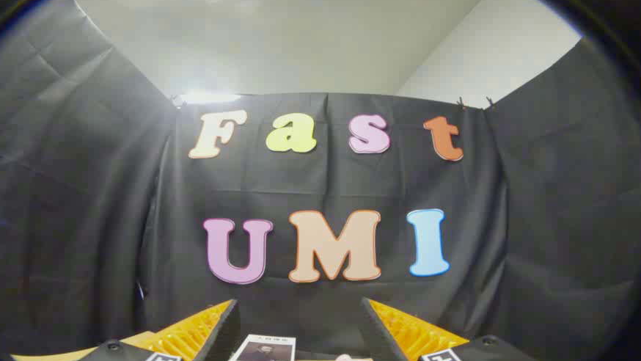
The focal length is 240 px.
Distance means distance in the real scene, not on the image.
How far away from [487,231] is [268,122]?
1268 millimetres

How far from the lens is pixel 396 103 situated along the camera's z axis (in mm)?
1310

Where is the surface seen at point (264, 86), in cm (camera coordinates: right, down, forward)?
(-46.7, -94.8, 191.6)

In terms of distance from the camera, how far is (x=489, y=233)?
875 millimetres

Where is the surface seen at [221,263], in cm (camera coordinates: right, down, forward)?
(-42.8, 40.6, 92.2)

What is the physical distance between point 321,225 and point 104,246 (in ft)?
3.108

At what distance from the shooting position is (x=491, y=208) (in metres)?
0.909

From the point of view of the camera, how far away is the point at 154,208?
38.84 inches

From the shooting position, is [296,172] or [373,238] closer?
[373,238]

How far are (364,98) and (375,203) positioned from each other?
2.473ft

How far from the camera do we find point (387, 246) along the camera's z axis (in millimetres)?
931

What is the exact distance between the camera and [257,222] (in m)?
0.995

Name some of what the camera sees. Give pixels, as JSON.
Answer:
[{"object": "black cloth wall", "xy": [72, 229]}]

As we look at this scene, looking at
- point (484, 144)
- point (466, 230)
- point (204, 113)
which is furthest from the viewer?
point (204, 113)

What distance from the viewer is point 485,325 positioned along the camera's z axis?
0.676 meters

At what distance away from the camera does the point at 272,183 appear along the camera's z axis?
42.67 inches

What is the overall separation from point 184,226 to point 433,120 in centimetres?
143.6

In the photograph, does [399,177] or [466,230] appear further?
[399,177]
